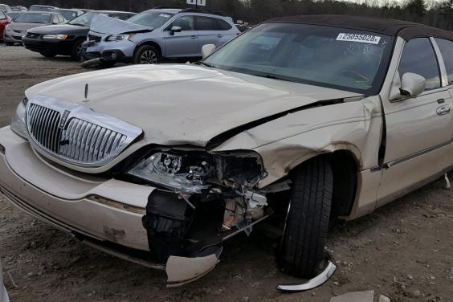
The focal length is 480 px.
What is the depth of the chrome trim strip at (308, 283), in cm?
295.7
